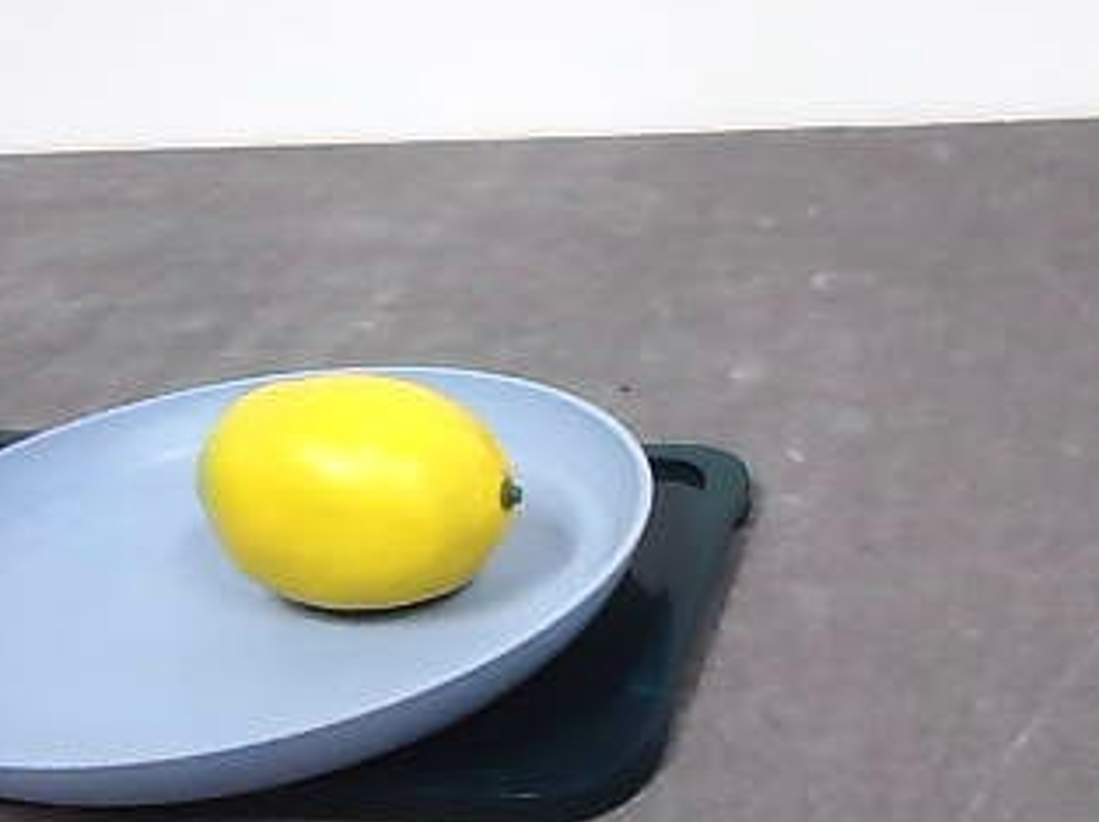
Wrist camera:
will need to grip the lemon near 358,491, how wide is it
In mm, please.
Maybe 74 millimetres.

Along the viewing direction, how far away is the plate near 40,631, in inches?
Somewhere near 15.6 inches.

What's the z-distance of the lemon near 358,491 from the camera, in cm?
Close to 36.1 centimetres.

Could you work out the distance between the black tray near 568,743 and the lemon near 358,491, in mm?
Roughly 76 millimetres in a straight line.

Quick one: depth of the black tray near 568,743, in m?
About 0.350 metres.

